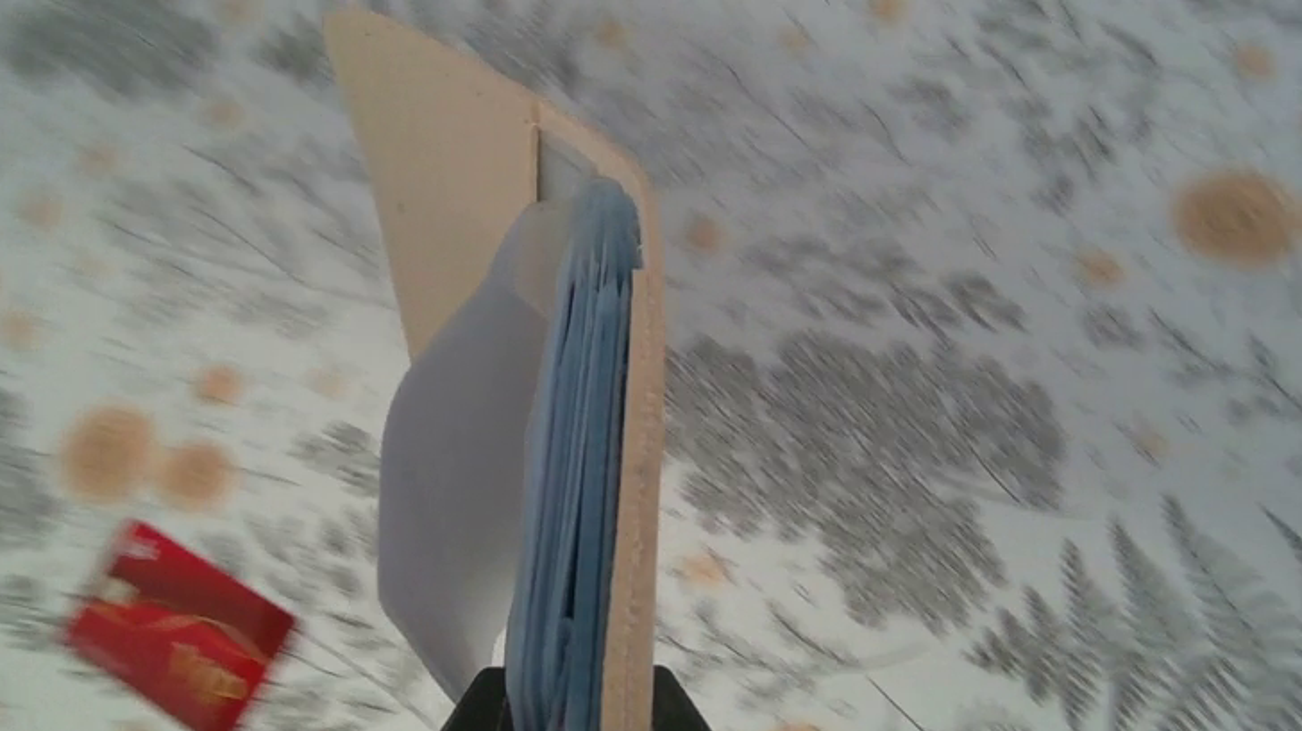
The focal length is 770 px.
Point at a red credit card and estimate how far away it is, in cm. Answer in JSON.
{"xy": [177, 630], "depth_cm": 28.8}
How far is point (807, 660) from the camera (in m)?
0.259
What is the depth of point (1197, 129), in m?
0.290
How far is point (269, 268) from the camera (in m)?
0.324
